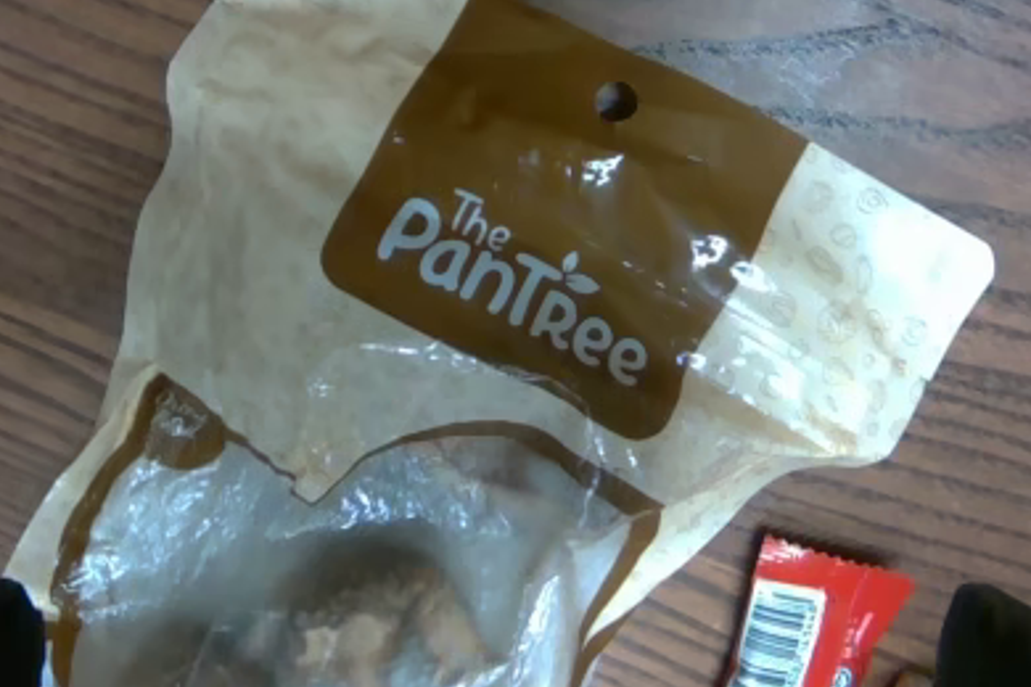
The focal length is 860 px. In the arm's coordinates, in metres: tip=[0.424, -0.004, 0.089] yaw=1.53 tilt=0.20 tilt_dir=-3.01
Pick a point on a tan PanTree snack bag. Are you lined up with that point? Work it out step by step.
Tan PanTree snack bag: pixel (532, 302)
Spot straight below the gripper: (486, 417)
Gap right in the image: about 0.008 m
Gap up in the image: about 0.021 m
Image right, in the arm's axes = (cos(yaw), sin(yaw)) = (cos(1.53), sin(1.53)) = (0.041, 0.999)
Image up, in the arm's axes = (-sin(yaw), cos(yaw)) = (-0.999, 0.041)
Move = gap right * image right + gap up * image up = 0.008 * (0.041, 0.999) + 0.021 * (-0.999, 0.041) = (-0.021, 0.009) m
Goal = tip + move = (0.424, -0.004) + (-0.021, 0.009) = (0.403, 0.005) m
Length of the move = sqrt((-0.021)^2 + 0.009^2) = 0.023 m
Lined up (within 0.02 m)? 0.023 >= 0.02, so no
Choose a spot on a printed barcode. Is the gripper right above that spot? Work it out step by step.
Printed barcode: pixel (783, 614)
Spot straight below the gripper: (486, 417)
Gap right in the image: about 0.065 m
Gap up in the image: about -0.053 m
Image right, in the arm's axes = (cos(yaw), sin(yaw)) = (cos(1.53), sin(1.53)) = (0.041, 0.999)
Image up, in the arm's axes = (-sin(yaw), cos(yaw)) = (-0.999, 0.041)
Move = gap right * image right + gap up * image up = 0.065 * (0.041, 0.999) + (-0.053) * (-0.999, 0.041) = (0.056, 0.063) m
Goal = tip + move = (0.424, -0.004) + (0.056, 0.063) = (0.480, 0.059) m
Length of the move = sqrt(0.056^2 + 0.063^2) = 0.084 m
Lined up (within 0.02 m)? 0.084 >= 0.02, so no
